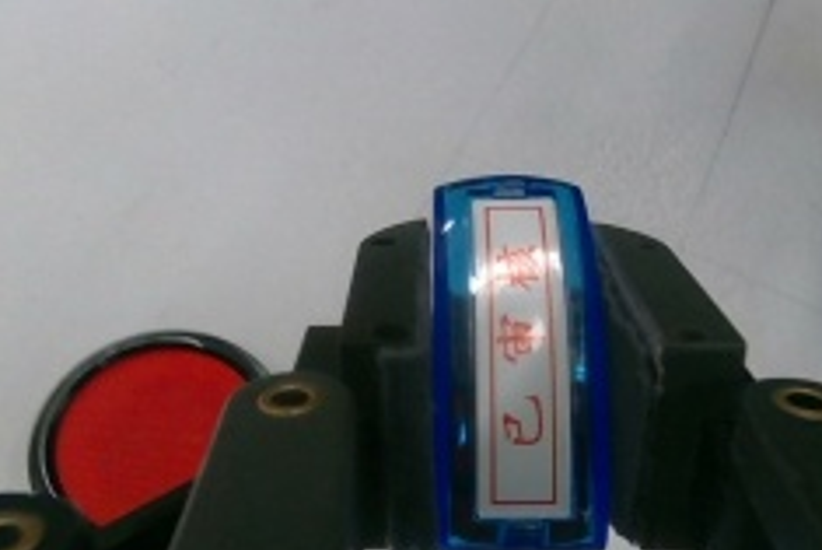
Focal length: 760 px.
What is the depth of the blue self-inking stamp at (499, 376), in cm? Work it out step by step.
Actual span ≈ 2.0 cm
Opposite edges: (437, 378), (608, 374)
Span in the image = √((608 − 437)² + (378 − 374)²) = 171 px
Depth = focal length × actual span ÷ span in the image = 760 × 2.0 ÷ 171 = 8.9 cm
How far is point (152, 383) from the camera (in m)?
0.21
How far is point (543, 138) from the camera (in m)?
0.30
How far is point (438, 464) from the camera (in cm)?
8.7
